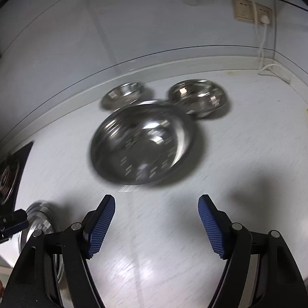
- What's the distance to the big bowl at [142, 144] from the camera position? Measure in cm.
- Looks like 27.6cm.
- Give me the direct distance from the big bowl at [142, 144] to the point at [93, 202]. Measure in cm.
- approx 14.3cm
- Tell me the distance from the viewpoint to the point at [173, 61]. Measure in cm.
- I'd say 36.8cm.
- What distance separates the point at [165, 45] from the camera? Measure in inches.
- Estimated at 12.9in.
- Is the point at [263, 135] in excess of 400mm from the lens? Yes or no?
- No.
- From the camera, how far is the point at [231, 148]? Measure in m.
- 0.229m from the camera.
